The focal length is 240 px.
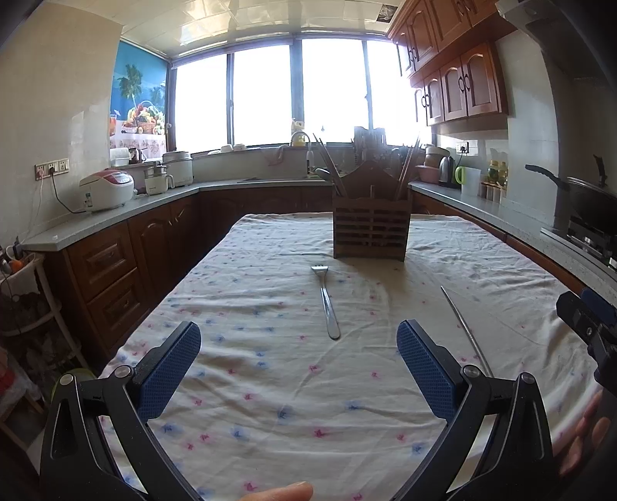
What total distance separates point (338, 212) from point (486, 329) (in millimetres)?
308

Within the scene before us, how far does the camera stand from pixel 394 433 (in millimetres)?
129

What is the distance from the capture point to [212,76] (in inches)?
70.77

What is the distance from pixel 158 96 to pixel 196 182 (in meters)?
1.03

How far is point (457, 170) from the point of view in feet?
3.37

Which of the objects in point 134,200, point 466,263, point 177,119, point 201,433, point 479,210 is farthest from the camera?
point 177,119

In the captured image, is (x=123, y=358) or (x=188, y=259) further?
(x=188, y=259)

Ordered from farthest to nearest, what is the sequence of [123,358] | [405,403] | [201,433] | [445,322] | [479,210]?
[479,210] > [445,322] > [123,358] > [405,403] > [201,433]

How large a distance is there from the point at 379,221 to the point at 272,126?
197.5 cm

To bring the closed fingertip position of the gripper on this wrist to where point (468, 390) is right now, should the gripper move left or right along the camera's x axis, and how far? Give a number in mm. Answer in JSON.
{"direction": "right", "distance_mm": 53}

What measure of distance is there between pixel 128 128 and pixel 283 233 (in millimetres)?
1849

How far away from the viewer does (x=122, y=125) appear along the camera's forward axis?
4.278ft

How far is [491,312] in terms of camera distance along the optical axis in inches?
9.61

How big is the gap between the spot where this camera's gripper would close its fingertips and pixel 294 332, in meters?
0.14

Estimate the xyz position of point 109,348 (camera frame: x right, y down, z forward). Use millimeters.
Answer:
(-783, 399, 707)

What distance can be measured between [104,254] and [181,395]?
88.2 cm

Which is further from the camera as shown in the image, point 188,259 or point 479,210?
point 188,259

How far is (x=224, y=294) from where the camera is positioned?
33.1 cm

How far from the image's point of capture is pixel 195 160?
1.98m

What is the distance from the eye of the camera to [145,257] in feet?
3.28

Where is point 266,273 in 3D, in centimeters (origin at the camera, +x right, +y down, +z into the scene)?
(-5.1, 3.3, 39.4)

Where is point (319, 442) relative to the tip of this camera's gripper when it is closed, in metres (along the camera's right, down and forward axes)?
(0.016, 0.102, 0.001)

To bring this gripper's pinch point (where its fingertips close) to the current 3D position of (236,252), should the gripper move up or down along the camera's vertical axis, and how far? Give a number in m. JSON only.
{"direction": "up", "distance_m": 0.036}

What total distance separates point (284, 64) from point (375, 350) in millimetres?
2434

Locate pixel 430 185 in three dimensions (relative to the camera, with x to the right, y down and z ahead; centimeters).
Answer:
(87.3, -43.6, 133.2)

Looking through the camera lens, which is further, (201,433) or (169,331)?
(169,331)

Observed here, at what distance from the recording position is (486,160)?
3.703 ft
